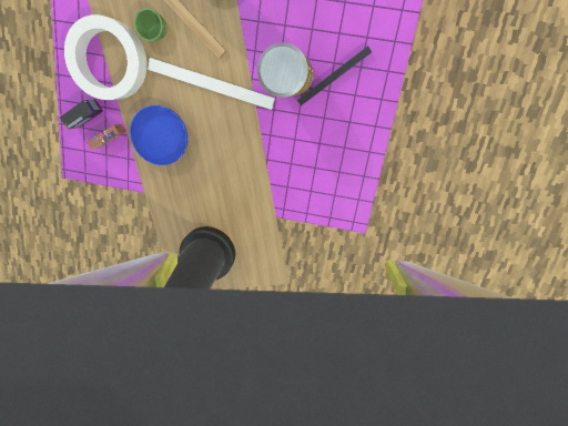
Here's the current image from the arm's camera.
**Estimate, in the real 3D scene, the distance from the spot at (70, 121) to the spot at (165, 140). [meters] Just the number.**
0.138

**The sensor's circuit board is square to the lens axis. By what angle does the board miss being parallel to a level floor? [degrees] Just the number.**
20

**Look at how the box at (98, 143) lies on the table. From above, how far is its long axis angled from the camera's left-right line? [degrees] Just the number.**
28

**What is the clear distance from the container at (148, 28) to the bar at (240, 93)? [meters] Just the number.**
0.022

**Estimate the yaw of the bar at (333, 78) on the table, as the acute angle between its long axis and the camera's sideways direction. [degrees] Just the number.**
36

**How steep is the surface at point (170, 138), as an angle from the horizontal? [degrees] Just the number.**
0

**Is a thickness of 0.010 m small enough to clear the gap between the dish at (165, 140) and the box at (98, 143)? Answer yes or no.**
yes

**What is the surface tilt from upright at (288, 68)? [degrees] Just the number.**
90

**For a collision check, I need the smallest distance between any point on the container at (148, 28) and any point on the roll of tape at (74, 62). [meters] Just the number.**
0.010

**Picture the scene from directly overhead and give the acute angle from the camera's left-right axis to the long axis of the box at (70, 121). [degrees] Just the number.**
29

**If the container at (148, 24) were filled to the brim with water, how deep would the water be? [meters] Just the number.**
0.017

